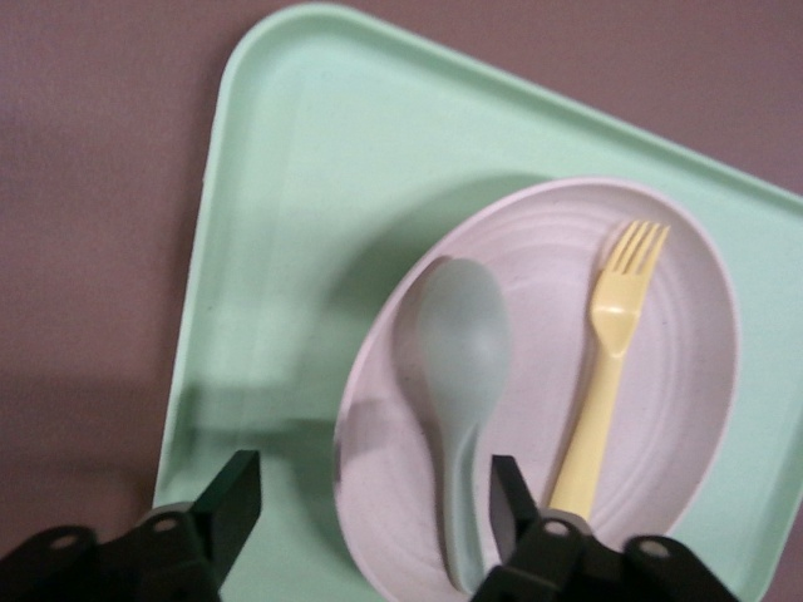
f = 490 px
Give me the fingertip distance to the tray at (364, 137).
A. 120 millimetres
B. 218 millimetres
Answer:
A. 120 millimetres
Fingertips to the fork at (620, 291): how far?
A. 65 millimetres
B. 132 millimetres
Answer:
B. 132 millimetres
how far r the fingers from the spoon at (464, 331)
A. 31 millimetres
B. 64 millimetres
C. 45 millimetres
Answer:
B. 64 millimetres
How far does the plate at (545, 238) sit from the gripper fingertips?
A. 787 millimetres
B. 114 millimetres
C. 217 millimetres
D. 414 millimetres
Answer:
B. 114 millimetres
